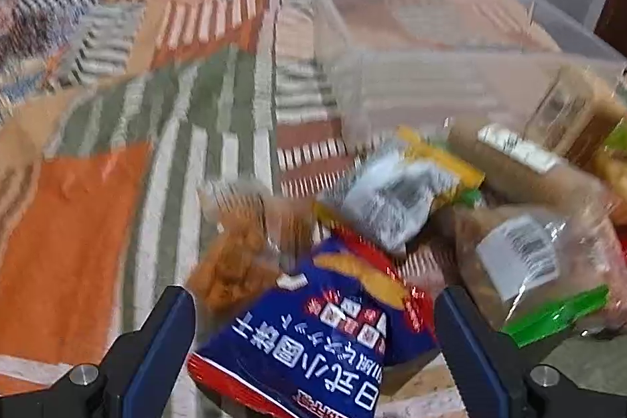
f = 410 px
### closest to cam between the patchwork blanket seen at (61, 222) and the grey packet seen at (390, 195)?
grey packet

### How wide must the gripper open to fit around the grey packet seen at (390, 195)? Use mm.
48

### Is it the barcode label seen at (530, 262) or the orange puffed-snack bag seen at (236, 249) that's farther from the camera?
orange puffed-snack bag

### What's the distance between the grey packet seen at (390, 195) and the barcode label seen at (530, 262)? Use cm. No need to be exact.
8

